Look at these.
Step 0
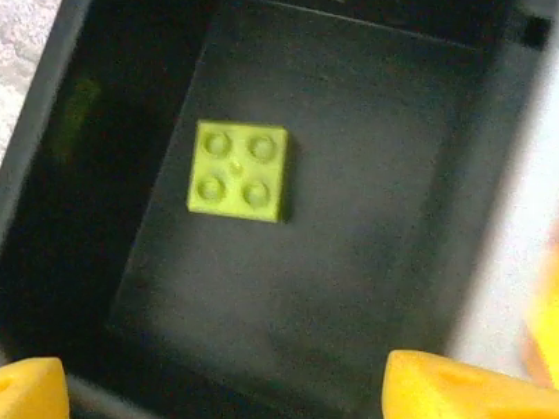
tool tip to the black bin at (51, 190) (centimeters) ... 9
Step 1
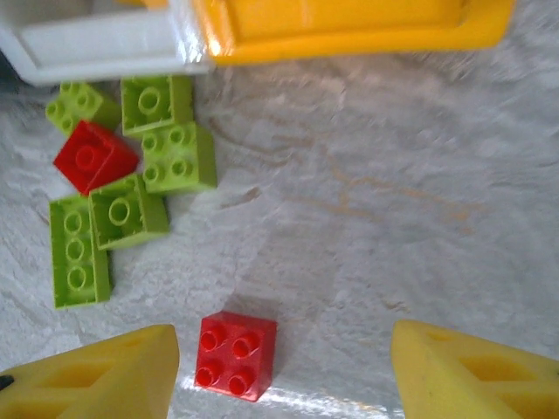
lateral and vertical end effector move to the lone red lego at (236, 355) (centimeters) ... 2 left, 5 down
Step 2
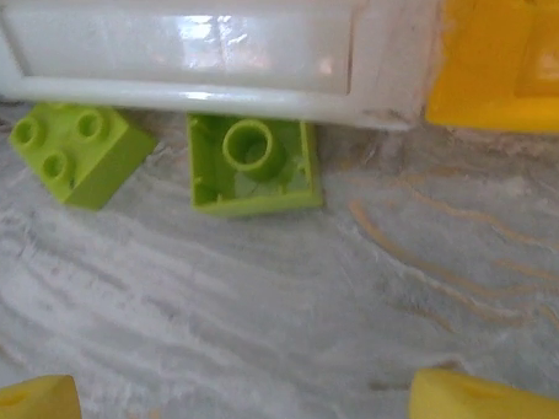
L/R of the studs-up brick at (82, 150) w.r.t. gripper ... left
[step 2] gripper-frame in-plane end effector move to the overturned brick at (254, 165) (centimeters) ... 0 right, 3 up
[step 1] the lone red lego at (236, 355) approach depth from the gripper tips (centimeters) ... 4
